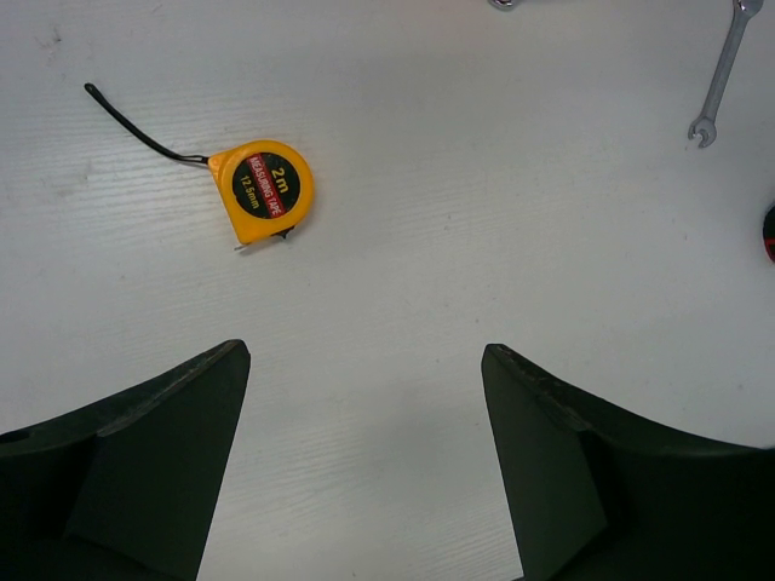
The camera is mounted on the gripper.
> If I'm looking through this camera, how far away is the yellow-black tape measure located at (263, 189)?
approximately 28.2 cm
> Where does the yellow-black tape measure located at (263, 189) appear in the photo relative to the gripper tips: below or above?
above
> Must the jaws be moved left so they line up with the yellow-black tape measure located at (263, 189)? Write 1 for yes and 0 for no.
1
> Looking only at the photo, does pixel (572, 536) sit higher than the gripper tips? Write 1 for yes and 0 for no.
0
